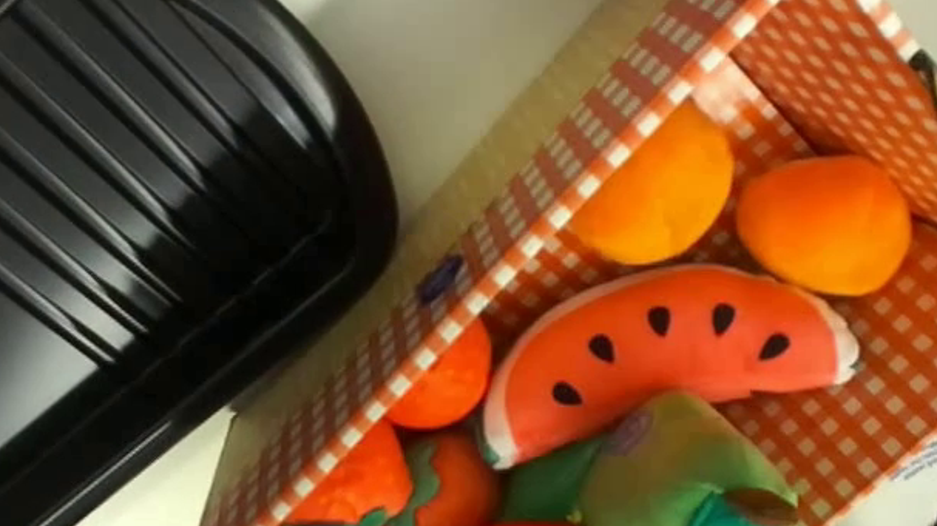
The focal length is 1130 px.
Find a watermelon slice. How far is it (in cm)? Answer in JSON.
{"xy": [710, 332], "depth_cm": 39.3}
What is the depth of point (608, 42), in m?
0.338
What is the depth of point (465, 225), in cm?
34.6
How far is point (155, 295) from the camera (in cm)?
39.2
